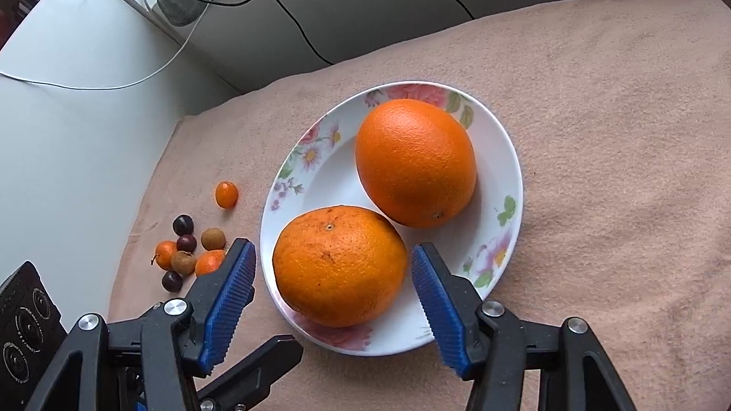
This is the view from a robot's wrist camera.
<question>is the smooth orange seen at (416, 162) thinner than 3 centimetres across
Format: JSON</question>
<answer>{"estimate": false}</answer>
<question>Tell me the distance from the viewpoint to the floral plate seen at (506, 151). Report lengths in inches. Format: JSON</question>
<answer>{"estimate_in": 5.7}</answer>
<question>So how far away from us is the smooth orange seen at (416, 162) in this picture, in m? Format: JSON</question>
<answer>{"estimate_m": 0.141}</answer>
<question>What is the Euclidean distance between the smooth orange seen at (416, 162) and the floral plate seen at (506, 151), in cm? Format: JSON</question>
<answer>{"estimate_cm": 5.4}</answer>
